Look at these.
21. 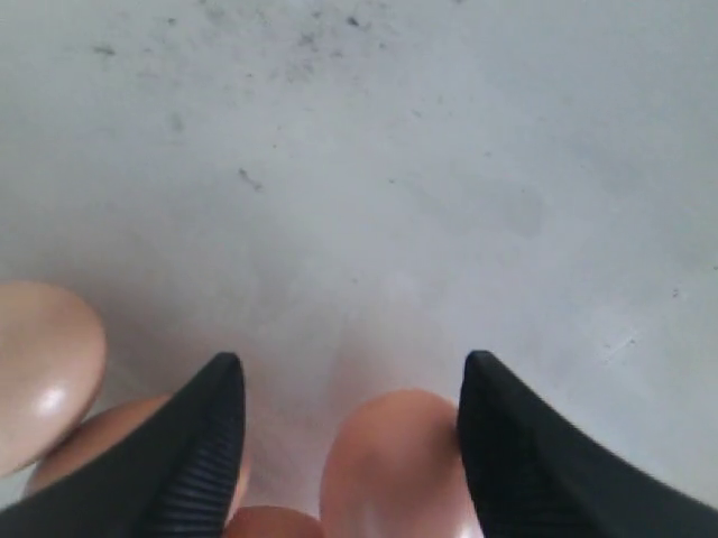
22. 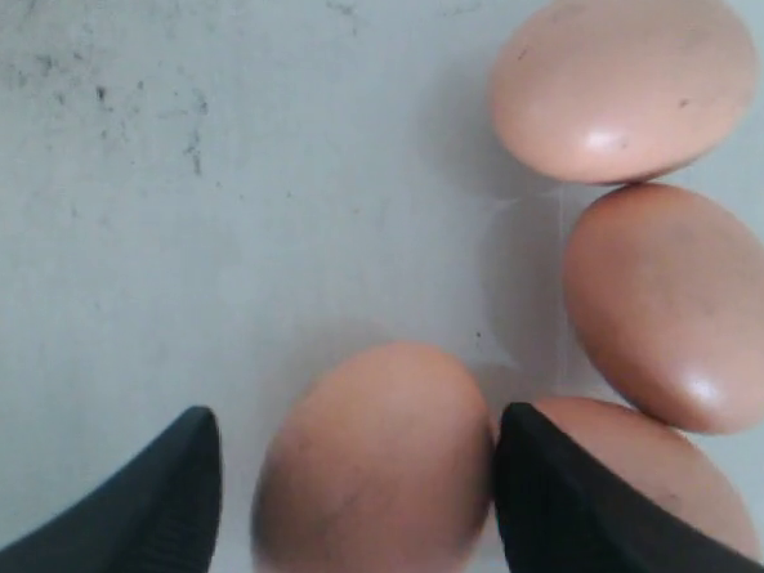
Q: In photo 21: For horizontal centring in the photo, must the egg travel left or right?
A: right
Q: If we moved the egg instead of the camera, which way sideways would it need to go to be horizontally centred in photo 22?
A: left
